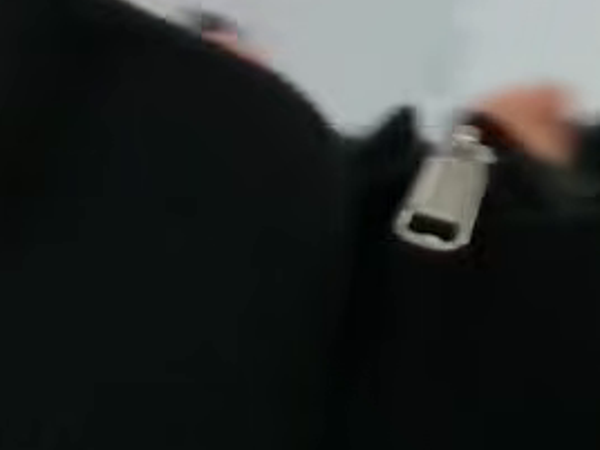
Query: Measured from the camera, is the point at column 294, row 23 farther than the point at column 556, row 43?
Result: no
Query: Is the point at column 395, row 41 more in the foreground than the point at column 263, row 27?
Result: no
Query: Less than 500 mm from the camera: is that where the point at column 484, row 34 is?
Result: no
